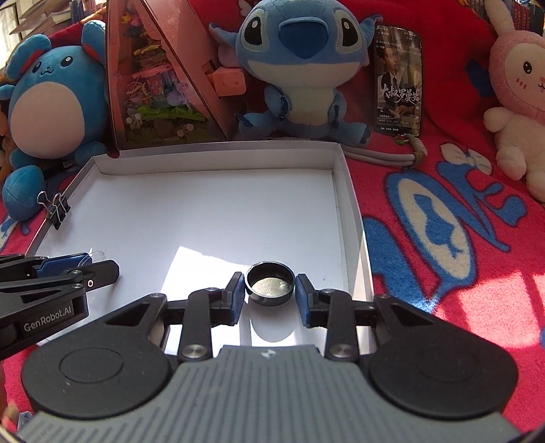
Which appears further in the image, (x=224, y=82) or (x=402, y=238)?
(x=224, y=82)

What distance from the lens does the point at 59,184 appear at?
0.287 meters

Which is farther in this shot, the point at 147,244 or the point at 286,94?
the point at 286,94

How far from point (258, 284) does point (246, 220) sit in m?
0.072

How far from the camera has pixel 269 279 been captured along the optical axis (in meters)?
0.160

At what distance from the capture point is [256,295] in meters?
0.155

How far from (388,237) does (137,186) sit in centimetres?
26.2

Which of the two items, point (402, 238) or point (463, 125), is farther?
point (463, 125)

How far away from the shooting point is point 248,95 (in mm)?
288

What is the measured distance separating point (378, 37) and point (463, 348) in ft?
1.179

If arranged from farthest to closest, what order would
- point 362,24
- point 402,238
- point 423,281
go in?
point 362,24 > point 402,238 > point 423,281

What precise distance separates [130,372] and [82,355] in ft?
0.053

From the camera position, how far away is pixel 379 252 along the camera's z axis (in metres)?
0.191

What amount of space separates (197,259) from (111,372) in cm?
15.4

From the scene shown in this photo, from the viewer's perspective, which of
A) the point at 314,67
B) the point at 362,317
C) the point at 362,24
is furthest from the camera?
the point at 362,24

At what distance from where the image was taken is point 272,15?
19.0 centimetres

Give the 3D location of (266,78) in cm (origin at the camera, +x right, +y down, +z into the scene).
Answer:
(-0.4, -15.2, 24.8)

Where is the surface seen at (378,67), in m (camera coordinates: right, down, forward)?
(0.147, -0.202, 0.275)

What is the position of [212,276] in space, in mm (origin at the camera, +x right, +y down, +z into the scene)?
(-43, 44, 184)

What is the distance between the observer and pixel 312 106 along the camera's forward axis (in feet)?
0.852

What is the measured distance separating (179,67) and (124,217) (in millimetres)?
171

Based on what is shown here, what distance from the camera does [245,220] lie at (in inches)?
8.58

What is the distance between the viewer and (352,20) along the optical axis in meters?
0.198
